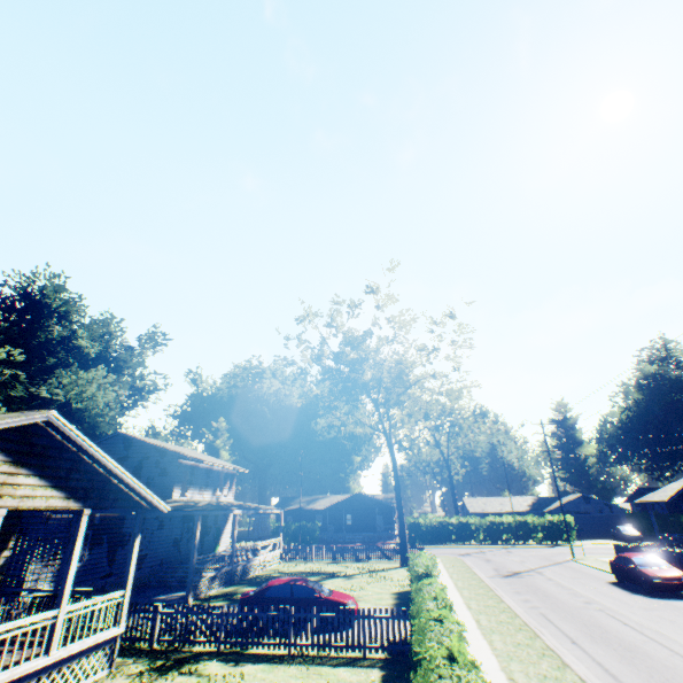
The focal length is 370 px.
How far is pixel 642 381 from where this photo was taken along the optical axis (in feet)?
247

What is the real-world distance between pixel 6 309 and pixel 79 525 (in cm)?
4358

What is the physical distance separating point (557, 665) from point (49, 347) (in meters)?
50.6

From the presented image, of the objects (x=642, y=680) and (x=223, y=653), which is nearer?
(x=642, y=680)

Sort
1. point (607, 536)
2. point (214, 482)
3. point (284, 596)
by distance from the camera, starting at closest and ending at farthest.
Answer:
1. point (284, 596)
2. point (214, 482)
3. point (607, 536)

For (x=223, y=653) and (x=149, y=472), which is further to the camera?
(x=149, y=472)

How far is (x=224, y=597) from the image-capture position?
2009 centimetres

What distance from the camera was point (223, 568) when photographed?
74.1 feet

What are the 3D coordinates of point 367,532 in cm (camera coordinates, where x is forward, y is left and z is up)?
(5633, -407, -2954)

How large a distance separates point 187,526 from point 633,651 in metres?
27.3

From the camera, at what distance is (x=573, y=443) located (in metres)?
72.7

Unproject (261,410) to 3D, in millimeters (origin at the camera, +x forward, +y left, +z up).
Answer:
(75905, 16647, -14421)

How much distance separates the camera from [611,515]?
5240 cm

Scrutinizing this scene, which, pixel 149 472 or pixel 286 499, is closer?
pixel 149 472

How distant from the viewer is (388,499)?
61674 mm

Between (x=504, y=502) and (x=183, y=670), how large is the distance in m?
62.9

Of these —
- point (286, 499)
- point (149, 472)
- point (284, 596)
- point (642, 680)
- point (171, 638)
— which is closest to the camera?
point (642, 680)

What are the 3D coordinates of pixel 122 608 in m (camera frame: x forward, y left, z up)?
(11.60, 6.99, -8.55)

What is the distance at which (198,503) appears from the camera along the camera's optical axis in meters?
24.9

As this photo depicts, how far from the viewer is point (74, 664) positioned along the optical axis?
9.85m

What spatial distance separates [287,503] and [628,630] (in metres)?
56.8

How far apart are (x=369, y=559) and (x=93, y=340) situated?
40533mm

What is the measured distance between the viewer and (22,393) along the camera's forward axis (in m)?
35.0
